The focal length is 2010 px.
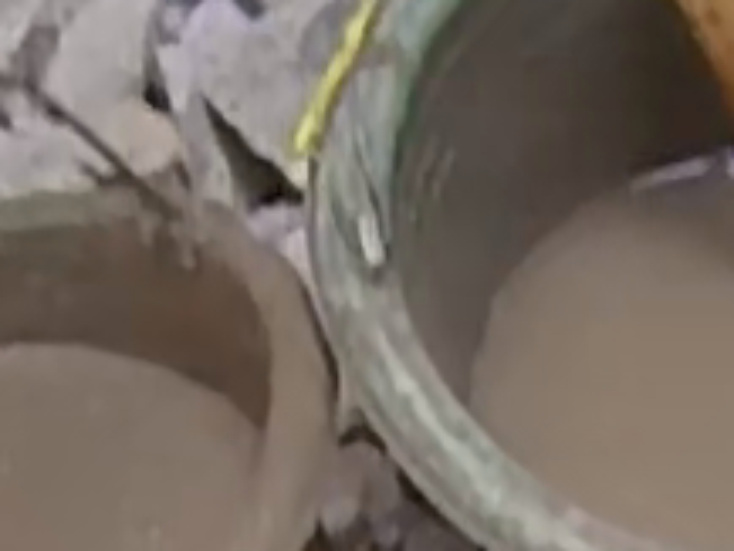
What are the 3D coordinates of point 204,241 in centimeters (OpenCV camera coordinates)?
(-4.9, -1.0, 62.8)

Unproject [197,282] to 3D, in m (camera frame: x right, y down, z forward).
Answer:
(-0.052, 0.002, 0.639)

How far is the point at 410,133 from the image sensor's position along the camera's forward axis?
61.7 centimetres

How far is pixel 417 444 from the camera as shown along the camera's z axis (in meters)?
0.531

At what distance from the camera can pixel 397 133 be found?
0.605m

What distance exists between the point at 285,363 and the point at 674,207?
213mm

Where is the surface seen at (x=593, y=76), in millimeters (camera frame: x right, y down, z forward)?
(80, -71, 709)

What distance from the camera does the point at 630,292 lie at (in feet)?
2.341

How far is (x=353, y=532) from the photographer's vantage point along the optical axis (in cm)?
76.9

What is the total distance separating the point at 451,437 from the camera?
0.531 m

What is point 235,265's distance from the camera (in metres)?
0.619

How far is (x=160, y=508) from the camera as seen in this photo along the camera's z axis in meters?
0.645

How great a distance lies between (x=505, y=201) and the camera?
0.706 meters
